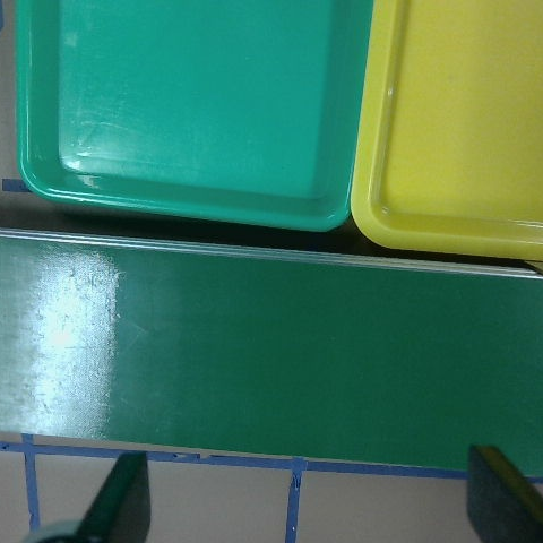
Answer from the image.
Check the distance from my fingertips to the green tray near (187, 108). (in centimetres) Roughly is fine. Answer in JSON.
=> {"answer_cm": 30}
